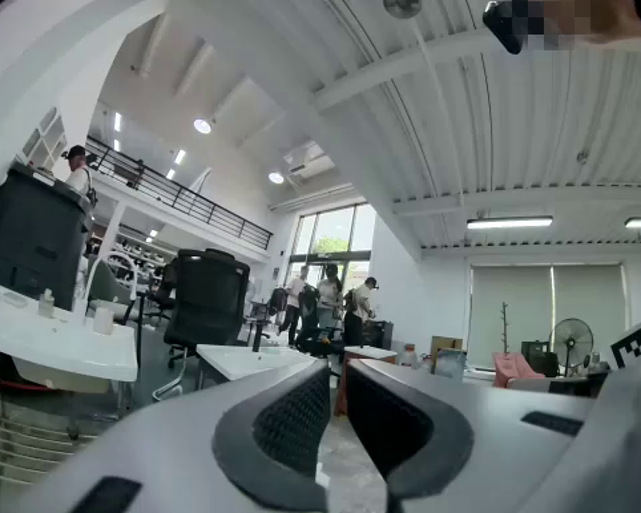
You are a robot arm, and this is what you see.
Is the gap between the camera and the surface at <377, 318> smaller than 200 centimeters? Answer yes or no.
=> no
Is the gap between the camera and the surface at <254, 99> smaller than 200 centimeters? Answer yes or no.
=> no
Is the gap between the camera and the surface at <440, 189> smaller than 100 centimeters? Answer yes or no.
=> no
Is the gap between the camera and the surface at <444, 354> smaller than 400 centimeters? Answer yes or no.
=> yes
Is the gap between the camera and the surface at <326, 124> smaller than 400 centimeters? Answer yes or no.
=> yes
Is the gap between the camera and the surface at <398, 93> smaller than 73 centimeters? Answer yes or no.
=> no
